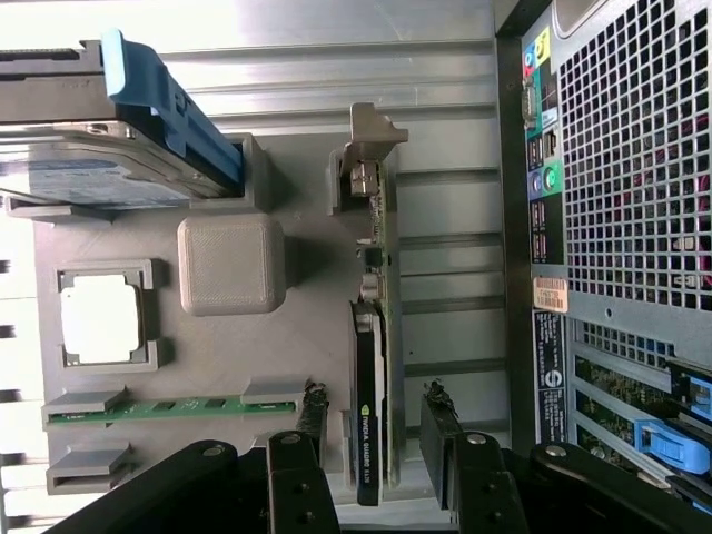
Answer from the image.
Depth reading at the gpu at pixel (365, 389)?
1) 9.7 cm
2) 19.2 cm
2
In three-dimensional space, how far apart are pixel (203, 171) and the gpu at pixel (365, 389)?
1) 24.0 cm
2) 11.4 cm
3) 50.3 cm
2
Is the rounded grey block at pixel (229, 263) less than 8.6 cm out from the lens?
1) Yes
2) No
2
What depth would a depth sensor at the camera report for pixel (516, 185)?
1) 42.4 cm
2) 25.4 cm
2
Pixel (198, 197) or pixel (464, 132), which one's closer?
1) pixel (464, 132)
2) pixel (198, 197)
2
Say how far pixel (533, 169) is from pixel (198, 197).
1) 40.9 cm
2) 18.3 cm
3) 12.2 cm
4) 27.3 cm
2
